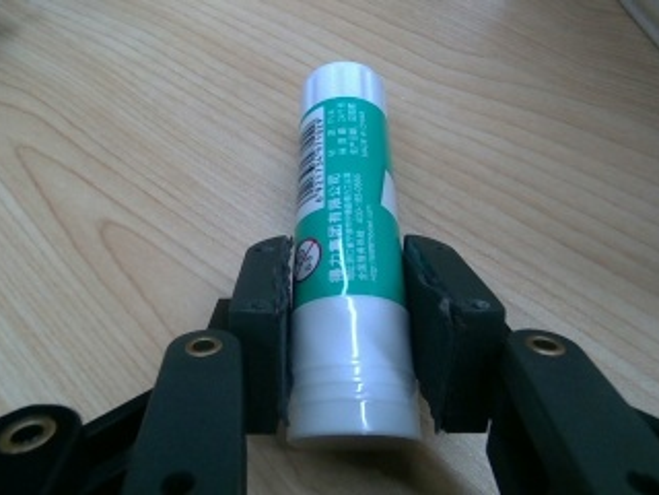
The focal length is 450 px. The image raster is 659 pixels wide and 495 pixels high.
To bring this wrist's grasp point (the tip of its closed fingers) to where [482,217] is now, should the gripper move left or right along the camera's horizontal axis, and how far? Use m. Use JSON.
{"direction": "right", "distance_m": 0.039}

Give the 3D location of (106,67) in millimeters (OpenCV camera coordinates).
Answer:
(-85, -68, 165)

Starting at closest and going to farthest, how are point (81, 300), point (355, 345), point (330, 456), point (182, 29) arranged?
point (355, 345) < point (330, 456) < point (81, 300) < point (182, 29)

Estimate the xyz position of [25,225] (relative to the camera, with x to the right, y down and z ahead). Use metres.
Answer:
(-0.092, -0.006, 0.130)

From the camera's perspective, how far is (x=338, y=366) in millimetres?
75

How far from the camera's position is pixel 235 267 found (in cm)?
12.1

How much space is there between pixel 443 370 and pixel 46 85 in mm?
172

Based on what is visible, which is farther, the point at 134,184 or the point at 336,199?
the point at 134,184

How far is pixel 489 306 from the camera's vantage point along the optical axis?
0.071 metres

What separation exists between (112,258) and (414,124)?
101mm

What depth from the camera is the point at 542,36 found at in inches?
6.48

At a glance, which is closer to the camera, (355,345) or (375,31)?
(355,345)

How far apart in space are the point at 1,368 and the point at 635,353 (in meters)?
0.154

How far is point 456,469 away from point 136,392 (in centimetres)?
7.4

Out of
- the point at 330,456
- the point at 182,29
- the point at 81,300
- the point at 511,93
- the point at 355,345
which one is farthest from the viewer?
the point at 182,29

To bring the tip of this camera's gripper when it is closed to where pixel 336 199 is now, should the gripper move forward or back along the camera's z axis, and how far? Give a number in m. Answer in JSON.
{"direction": "back", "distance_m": 0.021}

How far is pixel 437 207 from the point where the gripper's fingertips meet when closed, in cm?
3.6

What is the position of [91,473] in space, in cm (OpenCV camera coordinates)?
(-3.3, 3.1, 6.0)

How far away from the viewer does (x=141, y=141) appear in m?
0.146

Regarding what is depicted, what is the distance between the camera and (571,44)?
162 millimetres

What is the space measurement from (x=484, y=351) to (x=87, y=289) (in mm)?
102

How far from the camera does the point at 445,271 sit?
81 mm

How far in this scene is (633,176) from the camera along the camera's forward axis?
13.2 cm

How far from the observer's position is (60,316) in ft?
0.378

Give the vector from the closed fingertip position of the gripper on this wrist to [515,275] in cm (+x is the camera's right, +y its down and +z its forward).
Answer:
(4.4, 0.1, 0.4)

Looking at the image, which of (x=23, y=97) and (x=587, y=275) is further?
(x=23, y=97)
